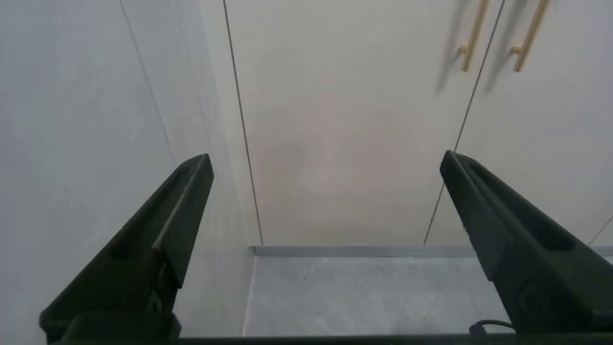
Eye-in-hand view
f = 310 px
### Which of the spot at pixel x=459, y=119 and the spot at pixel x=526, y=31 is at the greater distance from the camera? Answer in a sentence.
Depth comparison of the spot at pixel x=459, y=119 and the spot at pixel x=526, y=31: the farther is the spot at pixel x=459, y=119.

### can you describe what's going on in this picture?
the camera is facing some plain, pale cabinet doors, with a grey floor below and a pale panel or wall along the left. two dark gripper fingers stick in from the lower left and lower right. nothing is being held between them.

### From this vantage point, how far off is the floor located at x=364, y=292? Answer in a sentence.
Along the camera's viewing axis, the floor located at x=364, y=292 is 79.2 centimetres out.

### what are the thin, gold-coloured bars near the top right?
they're handles on the cabinet doors.

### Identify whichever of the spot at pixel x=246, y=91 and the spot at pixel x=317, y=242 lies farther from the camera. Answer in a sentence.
Between the spot at pixel x=317, y=242 and the spot at pixel x=246, y=91, the one that lies farther from the camera is the spot at pixel x=317, y=242.

